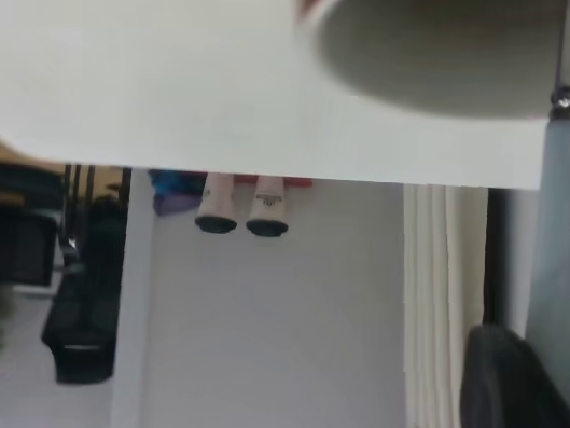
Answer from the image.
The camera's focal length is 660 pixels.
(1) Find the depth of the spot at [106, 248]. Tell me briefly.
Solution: The camera is 11 feet from the spot at [106, 248].
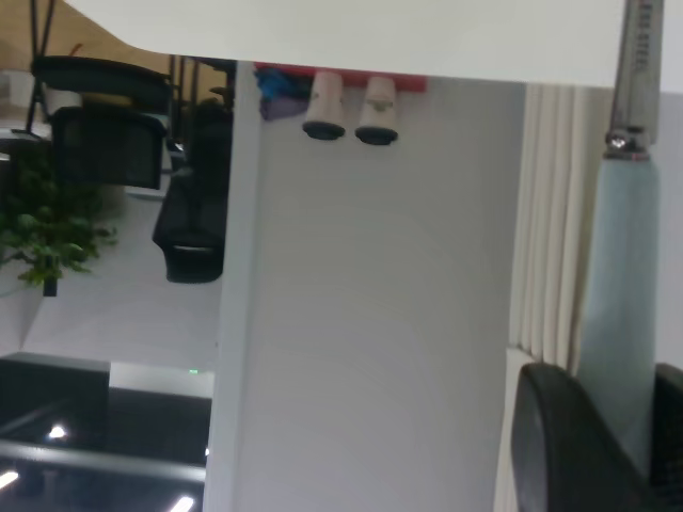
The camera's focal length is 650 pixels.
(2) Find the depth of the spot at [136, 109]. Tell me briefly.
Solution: The camera is 10 feet from the spot at [136, 109].
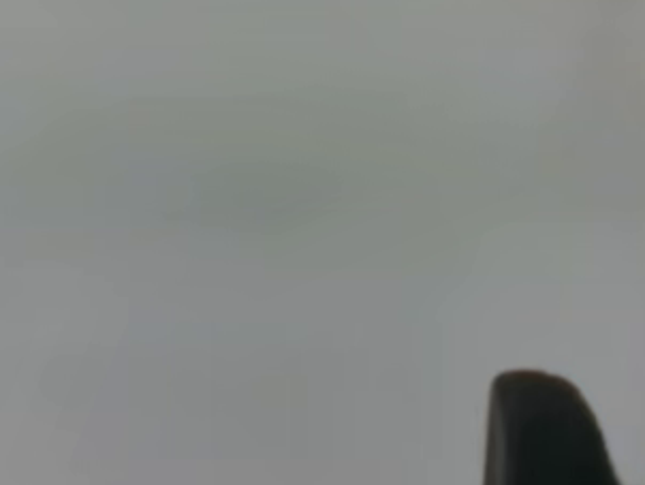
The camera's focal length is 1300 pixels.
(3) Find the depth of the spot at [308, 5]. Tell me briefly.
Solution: The camera is 2 feet from the spot at [308, 5].
